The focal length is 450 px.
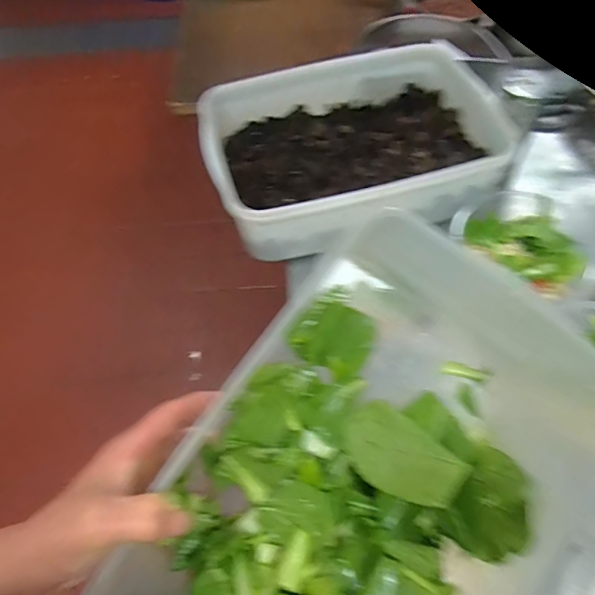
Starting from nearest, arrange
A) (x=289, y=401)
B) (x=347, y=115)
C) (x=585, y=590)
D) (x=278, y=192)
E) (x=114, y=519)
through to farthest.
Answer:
(x=114, y=519) → (x=289, y=401) → (x=585, y=590) → (x=278, y=192) → (x=347, y=115)

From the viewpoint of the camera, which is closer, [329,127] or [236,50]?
[329,127]

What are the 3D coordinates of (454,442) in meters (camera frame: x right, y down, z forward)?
(0.119, 0.110, 0.342)

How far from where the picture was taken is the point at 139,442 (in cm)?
28.0

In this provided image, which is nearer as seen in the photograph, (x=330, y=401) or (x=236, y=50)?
(x=330, y=401)

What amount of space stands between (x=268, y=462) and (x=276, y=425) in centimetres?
2.7

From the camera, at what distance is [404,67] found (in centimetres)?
70.4

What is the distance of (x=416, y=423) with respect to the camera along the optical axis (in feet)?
1.16

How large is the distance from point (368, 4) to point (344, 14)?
7.9 cm

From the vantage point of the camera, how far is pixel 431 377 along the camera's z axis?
378 mm

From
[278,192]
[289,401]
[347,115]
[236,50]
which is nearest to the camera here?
[289,401]

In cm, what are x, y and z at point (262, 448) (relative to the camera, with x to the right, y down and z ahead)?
(-2.7, 11.5, 34.3)

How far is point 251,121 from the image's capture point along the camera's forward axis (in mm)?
682

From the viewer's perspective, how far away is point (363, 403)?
36.7 centimetres

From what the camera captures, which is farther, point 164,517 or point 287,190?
point 287,190

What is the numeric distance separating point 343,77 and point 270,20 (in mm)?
391

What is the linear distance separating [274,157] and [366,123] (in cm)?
16.7

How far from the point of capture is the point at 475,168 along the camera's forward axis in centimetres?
55.7

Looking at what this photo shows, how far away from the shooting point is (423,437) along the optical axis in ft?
1.11

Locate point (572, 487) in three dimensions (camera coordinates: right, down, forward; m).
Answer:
(0.274, 0.190, 0.449)

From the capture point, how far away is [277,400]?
0.35 m

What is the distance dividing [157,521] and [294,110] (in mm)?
622

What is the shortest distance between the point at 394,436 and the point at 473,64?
0.59 metres
